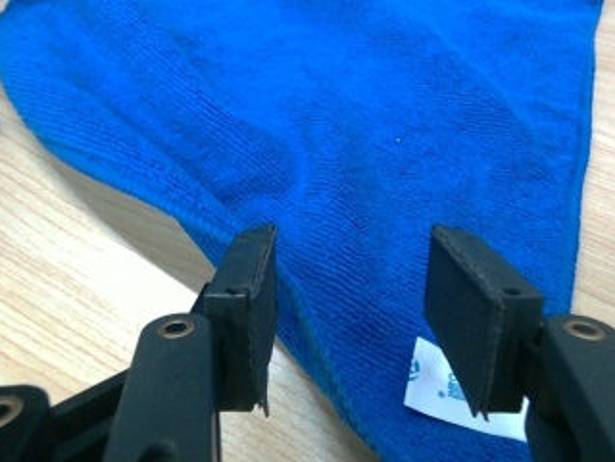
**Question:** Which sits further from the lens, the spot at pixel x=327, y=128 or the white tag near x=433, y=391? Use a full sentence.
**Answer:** Measured from the camera, the farther of the white tag near x=433, y=391 and the spot at pixel x=327, y=128 is the spot at pixel x=327, y=128.

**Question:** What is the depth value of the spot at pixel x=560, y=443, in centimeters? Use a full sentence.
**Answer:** Seen from the camera, the spot at pixel x=560, y=443 lies at a depth of 6.0 cm.

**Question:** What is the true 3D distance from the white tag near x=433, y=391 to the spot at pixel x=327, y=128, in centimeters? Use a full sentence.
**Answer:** From the white tag near x=433, y=391 to the spot at pixel x=327, y=128 it is 10.4 cm.

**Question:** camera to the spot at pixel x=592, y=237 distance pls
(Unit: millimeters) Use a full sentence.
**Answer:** Relative to the camera, the spot at pixel x=592, y=237 sits at a depth of 150 mm.

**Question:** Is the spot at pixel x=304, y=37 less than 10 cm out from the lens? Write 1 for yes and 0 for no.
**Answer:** 0

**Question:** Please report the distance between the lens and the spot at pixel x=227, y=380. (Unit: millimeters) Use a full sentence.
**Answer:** Along the camera's viewing axis, the spot at pixel x=227, y=380 is 72 mm out.

